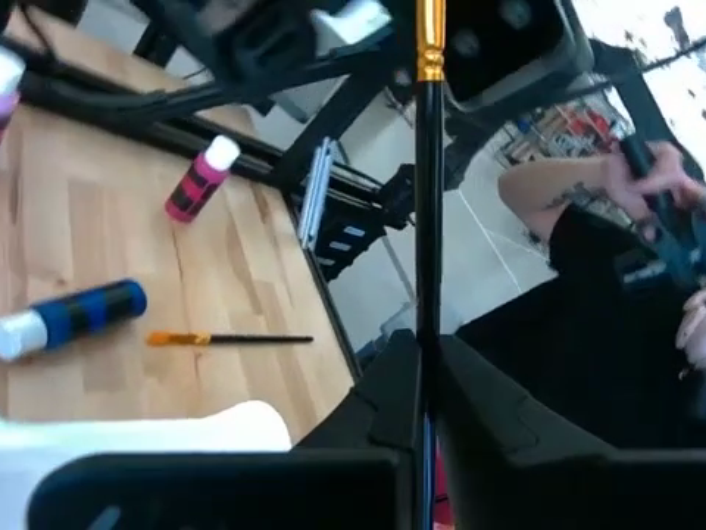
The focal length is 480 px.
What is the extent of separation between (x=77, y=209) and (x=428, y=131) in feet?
1.403

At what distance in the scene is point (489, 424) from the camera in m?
0.064

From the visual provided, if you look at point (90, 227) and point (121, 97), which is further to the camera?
point (121, 97)

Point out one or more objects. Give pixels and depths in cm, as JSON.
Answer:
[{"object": "table", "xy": [237, 389], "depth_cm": 42.7}]

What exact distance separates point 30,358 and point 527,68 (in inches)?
13.84

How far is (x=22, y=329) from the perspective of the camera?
313 mm

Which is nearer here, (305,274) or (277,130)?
(305,274)

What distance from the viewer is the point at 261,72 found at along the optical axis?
0.599 feet

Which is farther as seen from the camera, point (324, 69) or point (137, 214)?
point (324, 69)

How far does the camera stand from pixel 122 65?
0.605 meters

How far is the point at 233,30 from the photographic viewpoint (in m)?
0.179

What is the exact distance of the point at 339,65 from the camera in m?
0.556

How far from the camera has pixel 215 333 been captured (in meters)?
0.450

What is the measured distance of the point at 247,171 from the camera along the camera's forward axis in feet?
2.113

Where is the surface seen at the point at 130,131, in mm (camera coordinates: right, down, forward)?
(-242, -145, 532)

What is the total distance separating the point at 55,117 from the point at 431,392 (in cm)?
52.8

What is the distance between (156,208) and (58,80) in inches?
6.30

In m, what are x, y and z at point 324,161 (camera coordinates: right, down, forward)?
(-0.037, -0.138, 0.640)
